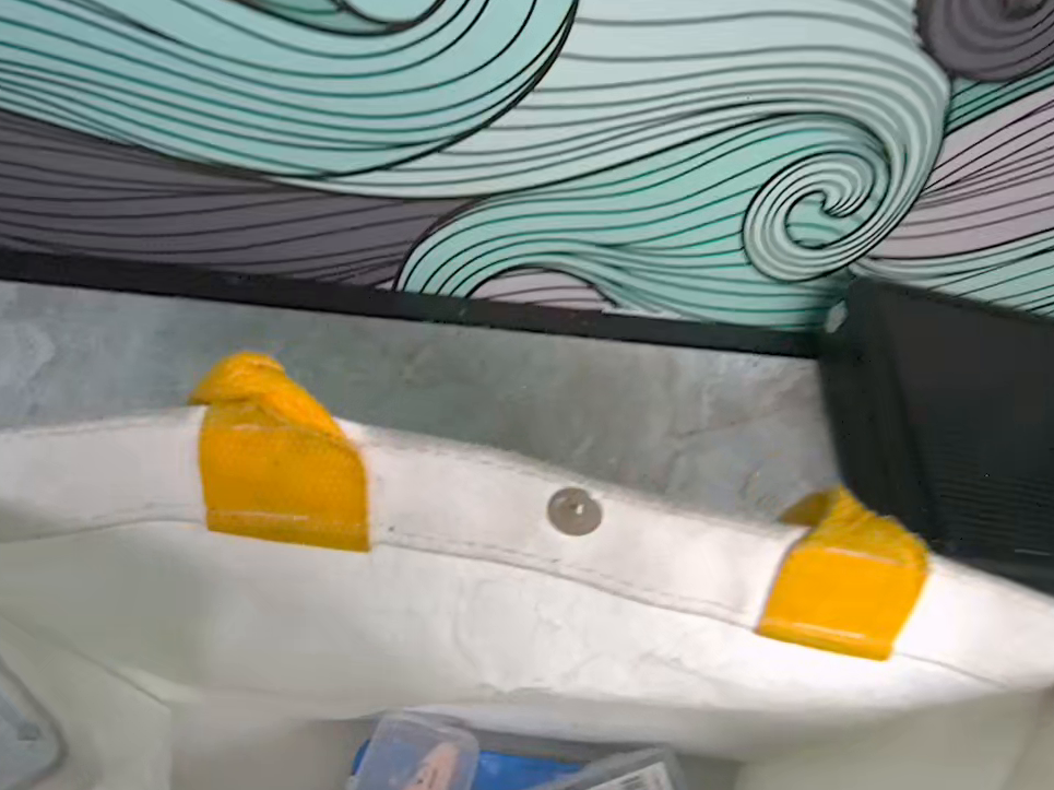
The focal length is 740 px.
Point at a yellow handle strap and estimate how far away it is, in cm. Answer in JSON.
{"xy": [280, 464], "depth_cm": 17.2}
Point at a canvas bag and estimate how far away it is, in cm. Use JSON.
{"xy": [236, 569], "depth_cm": 18.7}
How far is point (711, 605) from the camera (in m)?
0.193
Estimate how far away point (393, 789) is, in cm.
28.9
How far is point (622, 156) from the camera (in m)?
0.433
